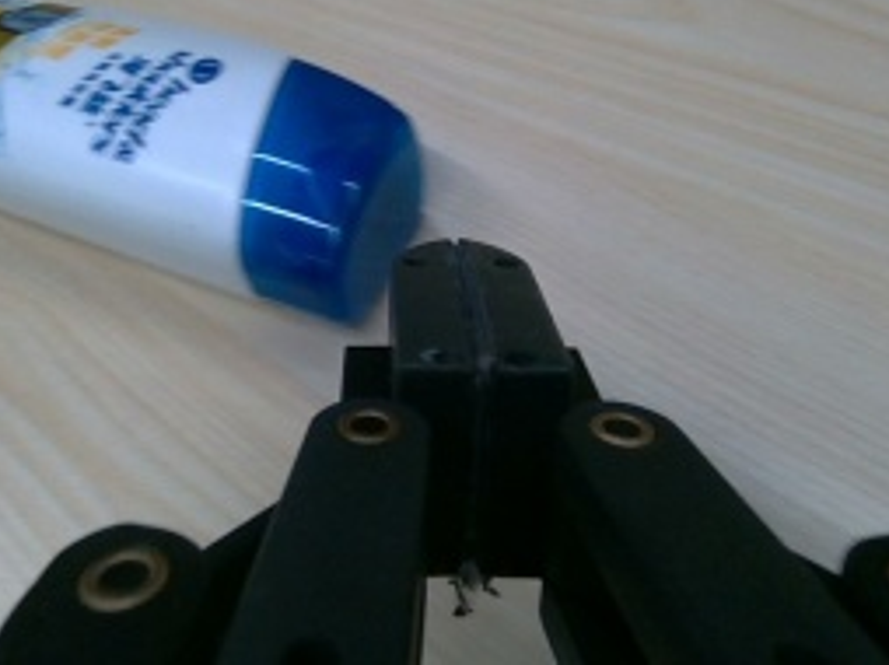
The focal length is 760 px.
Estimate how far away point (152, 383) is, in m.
0.159
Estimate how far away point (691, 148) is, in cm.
16.9
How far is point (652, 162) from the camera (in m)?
0.169
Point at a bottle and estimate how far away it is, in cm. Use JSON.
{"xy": [92, 131], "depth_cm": 15.6}
